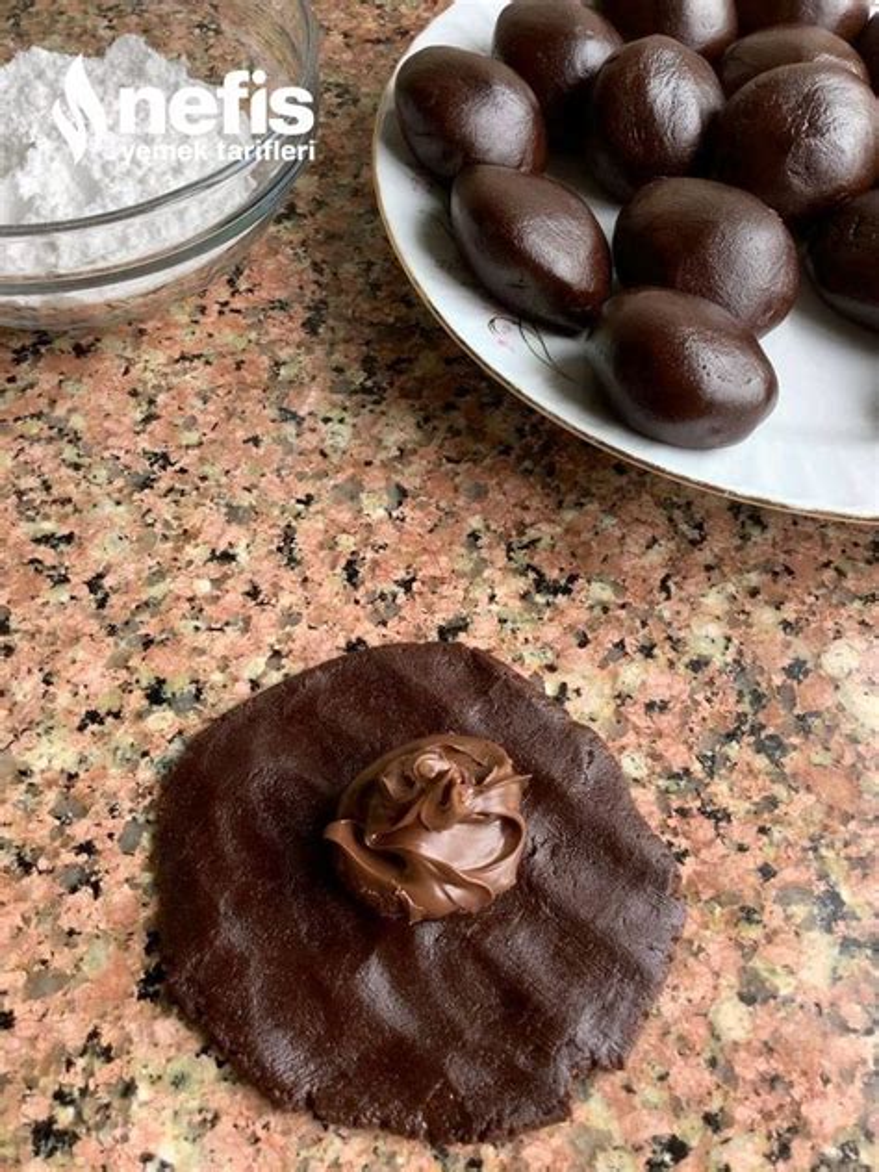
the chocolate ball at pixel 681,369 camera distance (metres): 0.38
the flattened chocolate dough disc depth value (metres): 0.33
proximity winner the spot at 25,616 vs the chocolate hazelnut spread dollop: chocolate hazelnut spread dollop
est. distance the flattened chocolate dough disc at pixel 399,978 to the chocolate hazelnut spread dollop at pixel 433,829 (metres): 0.03
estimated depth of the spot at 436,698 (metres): 0.37
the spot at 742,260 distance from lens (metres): 0.40
